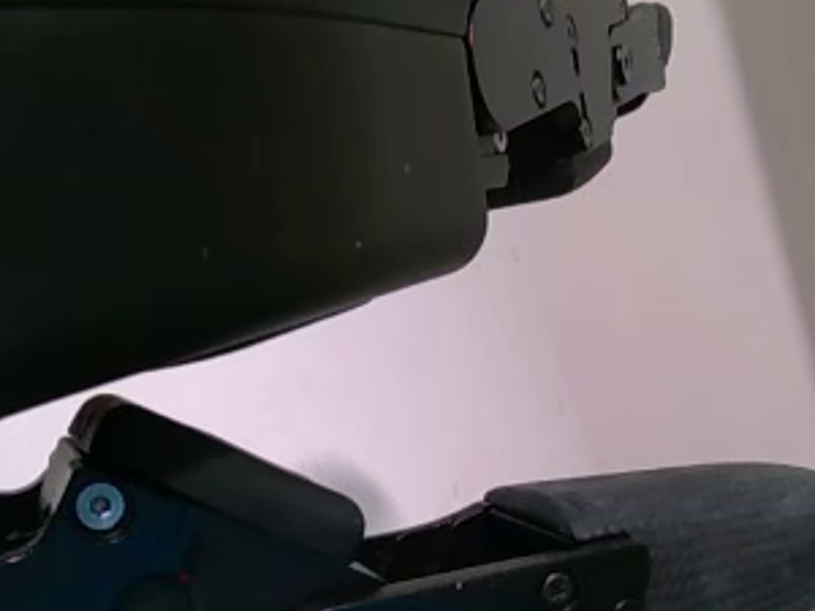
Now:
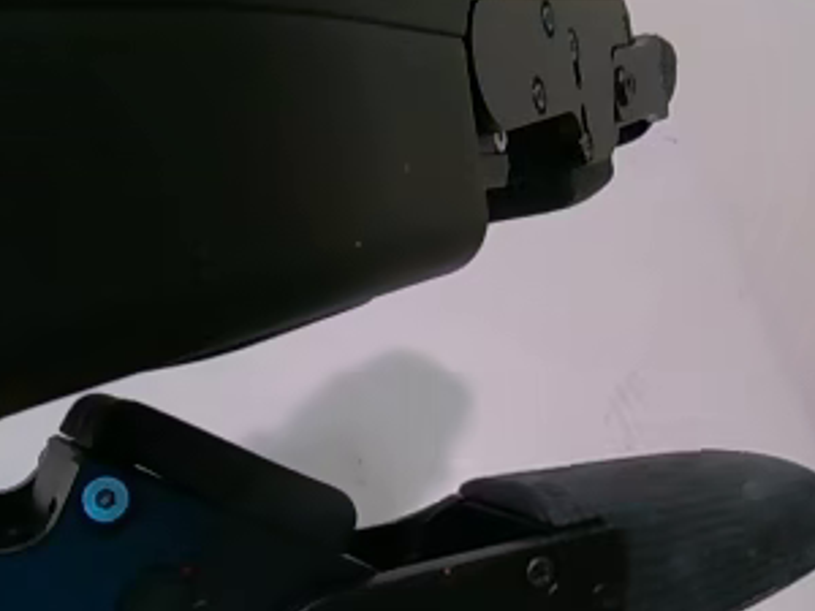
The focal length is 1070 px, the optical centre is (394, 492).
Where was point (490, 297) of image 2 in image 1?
[340, 375]
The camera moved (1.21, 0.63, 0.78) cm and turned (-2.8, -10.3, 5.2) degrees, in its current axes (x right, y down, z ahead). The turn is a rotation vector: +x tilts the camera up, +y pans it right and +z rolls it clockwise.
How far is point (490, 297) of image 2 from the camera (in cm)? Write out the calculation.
In image 1: (340, 375)
Lens distortion: small
Without the rotation = (340, 375) rotated by (2.8, 10.3, -5.2) degrees = (520, 317)
Parallax in x = 520 − 490 = 30 px
Pixels from centre = 520 − 394 = 126 px
Depth = (focal length × move right − pixels from centre × move ahead) / parallax = (1070 × 1.21 − 126 × 0.78) / 30 = (1294.7 − 98.28) / 30 = 1196.42 / 30 = 39.9 cm
